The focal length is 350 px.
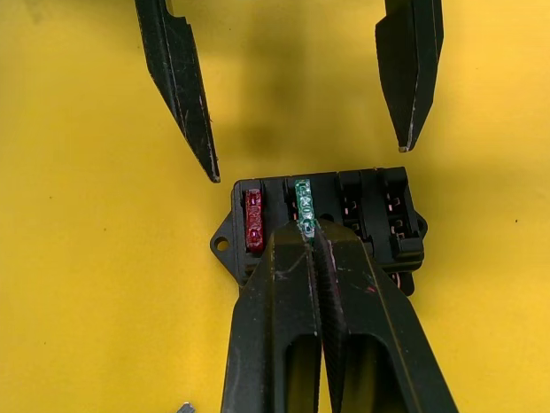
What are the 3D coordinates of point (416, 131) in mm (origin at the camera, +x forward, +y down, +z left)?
(122, -27, -50)

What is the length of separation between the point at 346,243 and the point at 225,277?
7.1 centimetres

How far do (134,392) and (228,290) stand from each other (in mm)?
48

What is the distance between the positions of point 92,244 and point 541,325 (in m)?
0.178

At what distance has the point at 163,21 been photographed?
11.1 centimetres

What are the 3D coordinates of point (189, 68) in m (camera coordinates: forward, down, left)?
(0.114, -0.046, 0.028)

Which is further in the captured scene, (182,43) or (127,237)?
(127,237)

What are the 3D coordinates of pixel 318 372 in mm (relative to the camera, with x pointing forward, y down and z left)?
(62, 30, -8)

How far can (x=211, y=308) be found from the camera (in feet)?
0.435

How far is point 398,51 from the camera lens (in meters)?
0.121

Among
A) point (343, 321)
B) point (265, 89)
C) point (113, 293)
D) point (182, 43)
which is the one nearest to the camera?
point (343, 321)

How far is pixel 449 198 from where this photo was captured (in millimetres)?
142

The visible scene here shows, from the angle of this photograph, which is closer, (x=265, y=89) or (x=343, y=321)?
(x=343, y=321)

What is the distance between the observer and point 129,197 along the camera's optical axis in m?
0.148

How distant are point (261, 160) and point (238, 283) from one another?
5.6cm

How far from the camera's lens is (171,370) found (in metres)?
0.126

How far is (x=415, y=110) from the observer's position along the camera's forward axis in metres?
0.119

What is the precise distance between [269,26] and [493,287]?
0.526 feet

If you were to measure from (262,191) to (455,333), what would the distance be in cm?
8.9

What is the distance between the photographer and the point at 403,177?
0.390 ft

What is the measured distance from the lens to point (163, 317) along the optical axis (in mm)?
132

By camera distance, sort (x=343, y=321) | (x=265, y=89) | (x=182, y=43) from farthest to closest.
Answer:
(x=265, y=89) > (x=182, y=43) > (x=343, y=321)

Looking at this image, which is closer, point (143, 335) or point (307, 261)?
point (307, 261)
